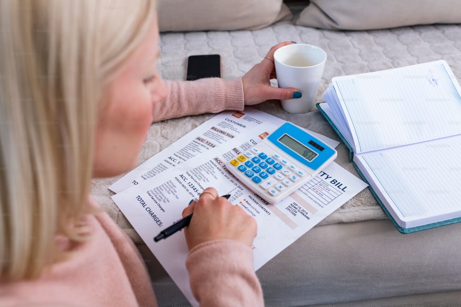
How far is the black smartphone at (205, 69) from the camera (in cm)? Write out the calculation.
Edges: (186, 67), (221, 67)
Real size across the line of sight ≈ 8.3 cm
Size in the image = 221 - 186 = 35 px
Focal length ≈ 360 px
Depth = focal length × real size / size in the image = 360 × 8.3 / 35 = 85.4 cm
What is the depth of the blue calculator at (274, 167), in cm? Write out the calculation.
Edges: (247, 187), (317, 137)
Real size across the line of sight ≈ 14.4 cm
Size in the image = √((317 - 247)² + (187 - 137)²) = 86 px
Depth = focal length × real size / size in the image = 360 × 14.4 / 86 = 60.3 cm
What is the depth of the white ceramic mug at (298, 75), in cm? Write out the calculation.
Edges: (300, 43), (300, 113)
Real size across the line of sight ≈ 13.9 cm
Size in the image = 113 - 43 = 70 px
Depth = focal length × real size / size in the image = 360 × 13.9 / 70 = 71.5 cm
